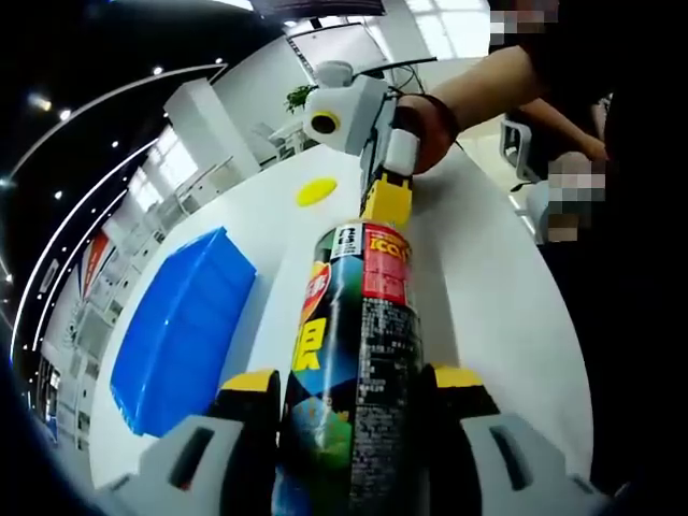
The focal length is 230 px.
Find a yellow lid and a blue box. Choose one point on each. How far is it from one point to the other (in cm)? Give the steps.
Yellow lid: at (318, 188), depth ≈ 35.0 cm
Blue box: at (175, 344), depth ≈ 13.6 cm
Offset in the image plane ≈ 20.8 cm
Depth offset = 35.0 − 13.6 = 21.4 cm
Straight-line distance = √(offset in the image plane² + depth offset²) = √(20.8² + 21.4²) = 29.8 cm
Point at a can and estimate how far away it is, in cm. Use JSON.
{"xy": [357, 349], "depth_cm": 8.1}
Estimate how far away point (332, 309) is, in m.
0.095
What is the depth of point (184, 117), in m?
2.624
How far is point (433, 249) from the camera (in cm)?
18.4
